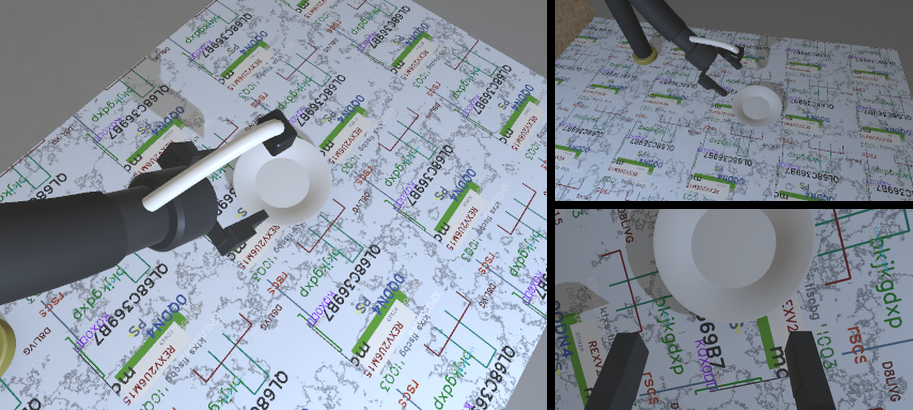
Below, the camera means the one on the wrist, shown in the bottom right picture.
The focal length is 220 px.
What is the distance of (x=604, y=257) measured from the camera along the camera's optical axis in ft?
0.809

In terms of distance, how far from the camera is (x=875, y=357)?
215 mm

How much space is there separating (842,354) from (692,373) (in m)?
0.157

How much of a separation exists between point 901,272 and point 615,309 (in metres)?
0.297

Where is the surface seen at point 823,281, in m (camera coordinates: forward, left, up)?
(0.217, -0.089, 0.028)

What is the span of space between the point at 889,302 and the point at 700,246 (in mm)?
193

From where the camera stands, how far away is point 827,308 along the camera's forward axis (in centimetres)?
21.8

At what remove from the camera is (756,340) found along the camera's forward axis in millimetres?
230

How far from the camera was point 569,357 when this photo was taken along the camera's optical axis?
26.1cm

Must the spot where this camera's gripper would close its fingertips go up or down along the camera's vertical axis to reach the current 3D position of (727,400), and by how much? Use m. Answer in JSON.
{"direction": "down", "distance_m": 0.080}

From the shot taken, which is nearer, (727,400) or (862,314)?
(862,314)

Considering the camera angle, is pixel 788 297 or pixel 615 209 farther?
pixel 615 209

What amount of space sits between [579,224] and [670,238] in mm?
117

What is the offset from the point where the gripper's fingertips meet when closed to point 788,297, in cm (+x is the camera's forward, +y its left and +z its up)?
(7.3, -6.2, 3.1)

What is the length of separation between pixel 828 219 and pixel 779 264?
64 mm

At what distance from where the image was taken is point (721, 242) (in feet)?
0.734

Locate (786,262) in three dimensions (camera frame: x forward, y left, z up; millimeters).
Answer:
(210, -50, 45)

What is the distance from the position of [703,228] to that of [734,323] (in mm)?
104

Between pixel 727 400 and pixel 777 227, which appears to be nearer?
pixel 777 227

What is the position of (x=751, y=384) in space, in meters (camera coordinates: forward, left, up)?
(0.234, -0.019, -0.080)

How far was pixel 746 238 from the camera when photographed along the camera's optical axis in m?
0.220

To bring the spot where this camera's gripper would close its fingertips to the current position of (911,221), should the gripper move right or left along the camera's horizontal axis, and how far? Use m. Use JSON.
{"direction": "right", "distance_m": 0.175}

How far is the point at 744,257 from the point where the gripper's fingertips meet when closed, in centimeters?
11.7

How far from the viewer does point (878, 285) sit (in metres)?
0.210

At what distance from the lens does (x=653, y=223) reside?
23.6cm
